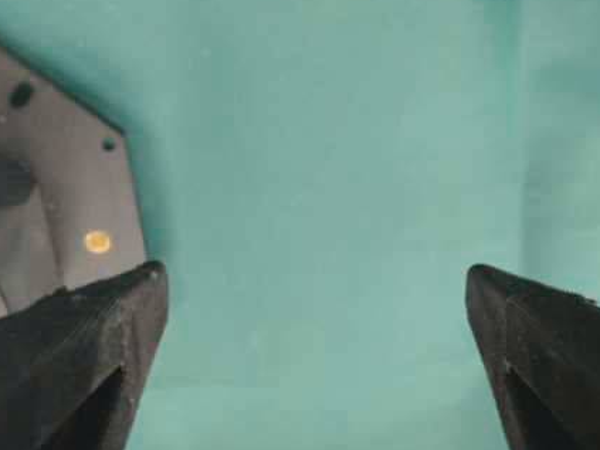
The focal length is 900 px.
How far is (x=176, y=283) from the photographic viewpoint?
45.0 cm

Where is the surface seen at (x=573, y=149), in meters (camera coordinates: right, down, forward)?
(0.132, -0.036, 0.435)

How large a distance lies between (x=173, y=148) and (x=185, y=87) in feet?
0.097

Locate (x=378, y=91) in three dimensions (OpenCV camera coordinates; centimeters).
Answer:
(3.6, -6.1, 41.6)

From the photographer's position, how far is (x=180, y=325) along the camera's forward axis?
0.460 metres

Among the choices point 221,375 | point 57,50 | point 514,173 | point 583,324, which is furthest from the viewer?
point 221,375

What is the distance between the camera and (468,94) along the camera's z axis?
0.420 meters

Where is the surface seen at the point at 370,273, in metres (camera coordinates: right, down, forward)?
(0.036, 0.024, 0.454)

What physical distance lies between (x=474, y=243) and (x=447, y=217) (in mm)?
21

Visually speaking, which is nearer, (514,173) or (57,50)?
(57,50)

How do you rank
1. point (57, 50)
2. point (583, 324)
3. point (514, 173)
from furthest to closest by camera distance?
point (514, 173) > point (57, 50) > point (583, 324)

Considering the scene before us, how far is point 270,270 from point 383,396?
9.9 centimetres

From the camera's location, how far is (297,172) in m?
0.430

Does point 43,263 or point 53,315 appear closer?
point 53,315

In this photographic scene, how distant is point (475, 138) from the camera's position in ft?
1.406

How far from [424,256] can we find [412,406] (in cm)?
9.1

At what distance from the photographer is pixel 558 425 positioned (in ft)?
0.439

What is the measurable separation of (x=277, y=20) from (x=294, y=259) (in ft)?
0.386

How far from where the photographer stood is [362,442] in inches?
19.56

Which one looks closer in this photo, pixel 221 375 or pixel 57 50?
pixel 57 50

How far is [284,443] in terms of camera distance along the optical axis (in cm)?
49.4

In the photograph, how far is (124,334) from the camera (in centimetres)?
14.1

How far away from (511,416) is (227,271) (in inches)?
12.45
